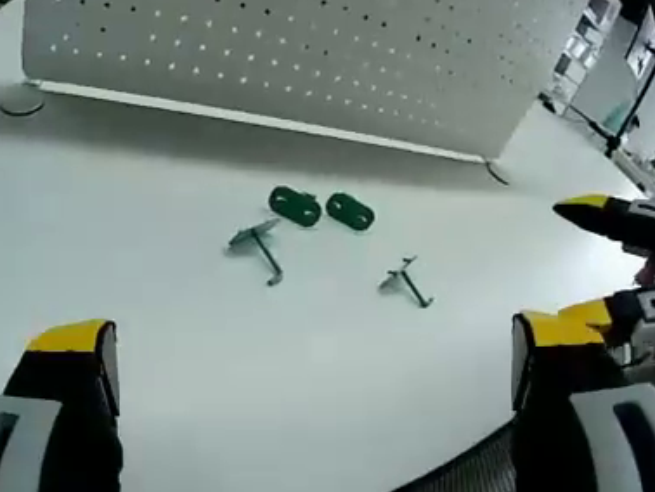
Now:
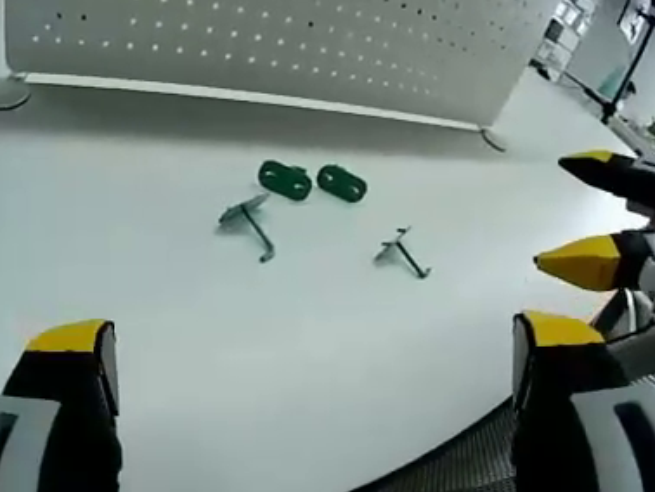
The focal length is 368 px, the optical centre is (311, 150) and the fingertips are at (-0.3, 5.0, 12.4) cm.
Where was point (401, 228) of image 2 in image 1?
[407, 258]
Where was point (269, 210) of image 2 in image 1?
[278, 235]
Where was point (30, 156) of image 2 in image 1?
[42, 165]
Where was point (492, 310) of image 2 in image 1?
[492, 340]
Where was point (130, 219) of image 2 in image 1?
[140, 235]
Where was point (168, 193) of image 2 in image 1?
[179, 212]
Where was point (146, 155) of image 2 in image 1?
[158, 172]
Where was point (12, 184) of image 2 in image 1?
[23, 191]
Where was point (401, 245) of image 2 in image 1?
[405, 274]
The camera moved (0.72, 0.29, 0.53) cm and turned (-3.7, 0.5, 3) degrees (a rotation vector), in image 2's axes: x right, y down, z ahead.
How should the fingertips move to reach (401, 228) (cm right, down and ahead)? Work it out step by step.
Same point in image 1: (407, 258)
Lens distortion: small
Without the rotation = (407, 258) rotated by (3.7, -0.5, -3) degrees = (407, 227)
Shift in x = 407 - 401 = 6 px, too small to triangulate
Depth by eye: about 29.6 cm
Right of the camera: about 7.5 cm
Down from the camera: about 6.5 cm
From the fingertips = (right, down, depth) - fingertips = (7.5, 6.5, 29.6) - (-0.3, 5.0, 12.4) = (7.8, 1.5, 17.2) cm
Between the fingers? no
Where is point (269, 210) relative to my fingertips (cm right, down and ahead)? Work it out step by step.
Same point in image 1: (278, 235)
Lens distortion: small
Without the rotation = (278, 235) rotated by (3.7, -0.5, -3) degrees = (279, 212)
Shift in x = 279 - 269 = 10 px
Pixels from centre = 279 - 311 = -32 px
Depth = (focal length * move right - pixels from centre * move ahead) / shift = (368 * 0.72 - (-32) * 0.53) / 10 = (264.96 - (-16.96)) / 10 = 281.92 / 10 = 28.2 cm
Right of the camera = (x - centre x) * depth / focal length = (269 - 311) * 28.2 / 368 = -3.2 cm
Down from the camera = (y - centre y) * depth / focal length = (210 - 150) * 28.2 / 368 = 4.6 cm
From the fingertips = (right, down, depth) - fingertips = (-3.2, 4.6, 28.2) - (-0.3, 5.0, 12.4) = (-2.9, -0.4, 15.8) cm
Between the fingers? no
